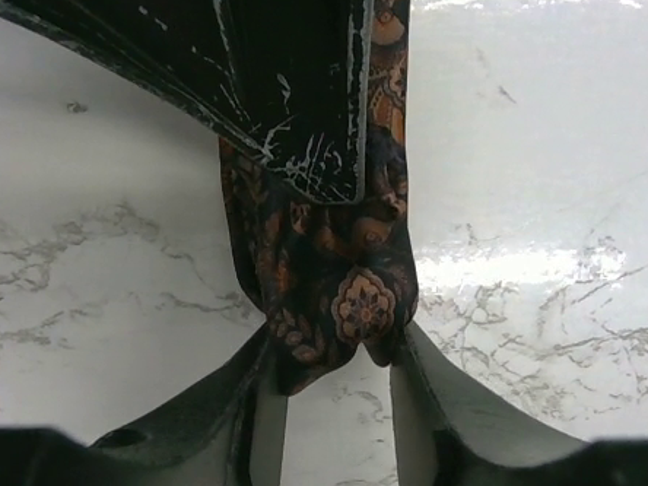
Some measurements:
Please say distance from gripper finger tip until the fabric located at 329,270. (in cm) Answer: approx 2.9 centimeters
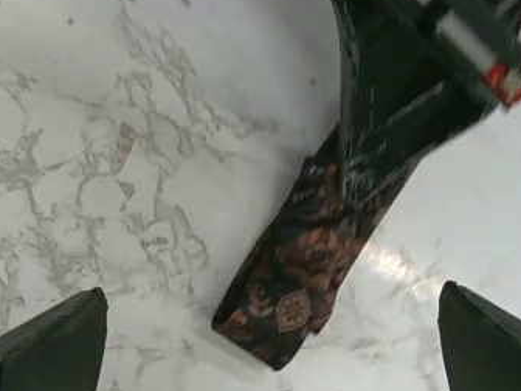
Please say distance from gripper finger tip until the fabric located at 279,298. (in cm) Answer: approx 13.7 centimeters
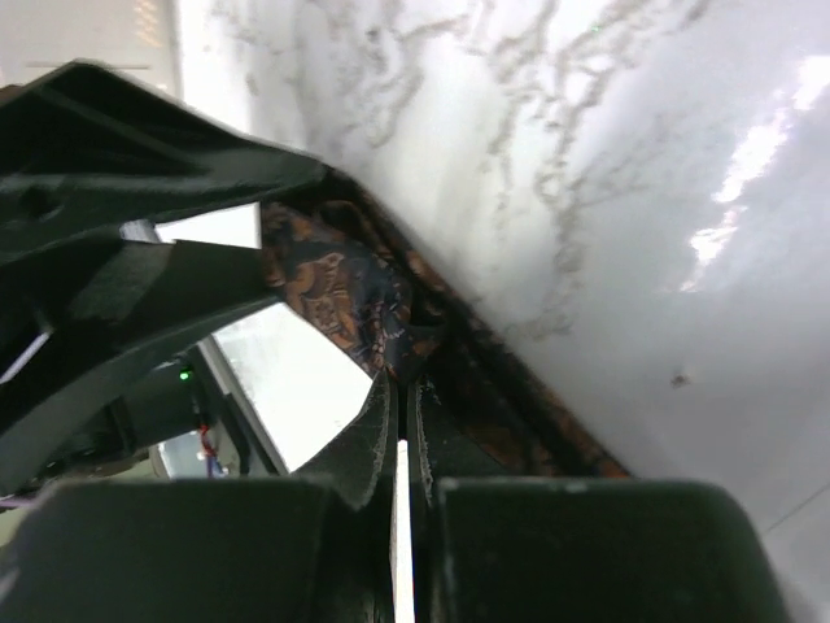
Please say distance from gripper finger tip until the fabric located at 341,265. (in cm) Answer: approx 4.2 centimeters
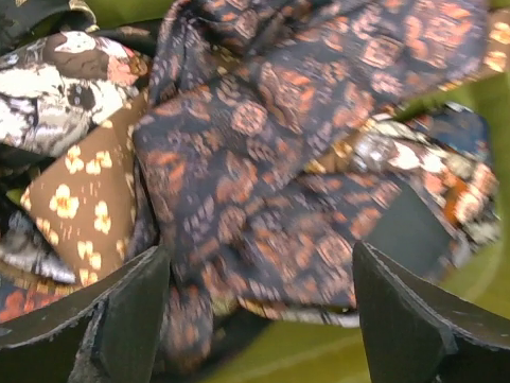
Please say distance from gripper finger tip until the fabric located at 190,138. (in cm) Answer: approx 6.8 centimeters
